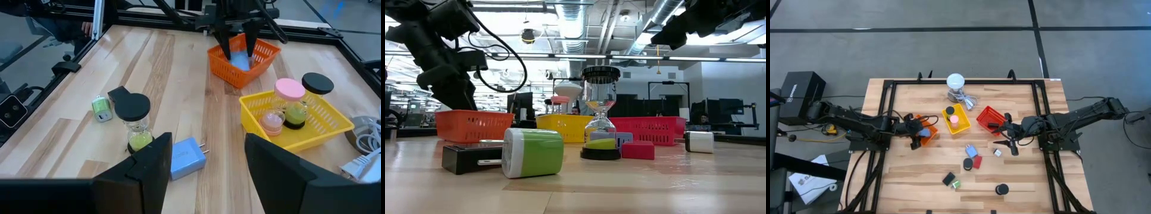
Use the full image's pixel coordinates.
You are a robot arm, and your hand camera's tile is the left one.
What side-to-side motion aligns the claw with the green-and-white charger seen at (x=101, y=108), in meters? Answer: Roughly 0.168 m to the left.
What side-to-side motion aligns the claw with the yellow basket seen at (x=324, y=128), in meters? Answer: Roughly 0.230 m to the right.
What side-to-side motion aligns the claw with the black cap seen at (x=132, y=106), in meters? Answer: Roughly 0.087 m to the left.
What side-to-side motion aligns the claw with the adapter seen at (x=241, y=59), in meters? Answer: Roughly 0.111 m to the right.
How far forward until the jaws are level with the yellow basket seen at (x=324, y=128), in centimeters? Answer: Roughly 21.5 cm.
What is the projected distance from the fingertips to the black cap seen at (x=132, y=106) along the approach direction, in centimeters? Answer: 14.0 cm.
